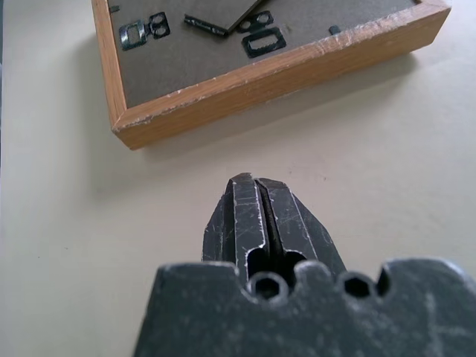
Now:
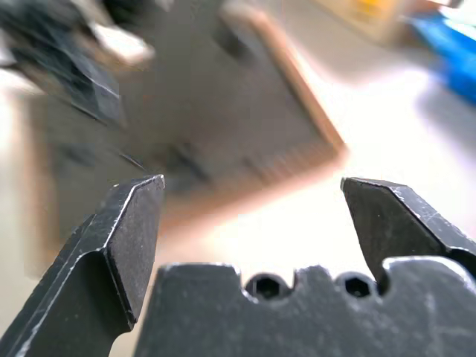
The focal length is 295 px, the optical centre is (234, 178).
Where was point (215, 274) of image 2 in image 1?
on the gripper
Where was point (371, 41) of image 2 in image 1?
out of view
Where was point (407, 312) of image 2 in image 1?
on the gripper
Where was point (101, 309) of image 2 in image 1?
on the gripper
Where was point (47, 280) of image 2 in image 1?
on the gripper
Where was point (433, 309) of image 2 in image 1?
on the gripper
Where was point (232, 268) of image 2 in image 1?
on the gripper
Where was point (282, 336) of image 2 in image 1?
on the gripper
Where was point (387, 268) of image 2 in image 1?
on the gripper
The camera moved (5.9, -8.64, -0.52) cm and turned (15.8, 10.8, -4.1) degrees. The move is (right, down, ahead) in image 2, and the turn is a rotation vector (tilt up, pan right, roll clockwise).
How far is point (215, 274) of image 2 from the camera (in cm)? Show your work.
Match in image 1: it moves with the camera, so can't triangulate
Estimated depth ≈ 5.2 cm
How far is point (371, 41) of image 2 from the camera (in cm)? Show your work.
Match in image 1: out of view, so can't triangulate
Estimated depth ≈ 38.3 cm
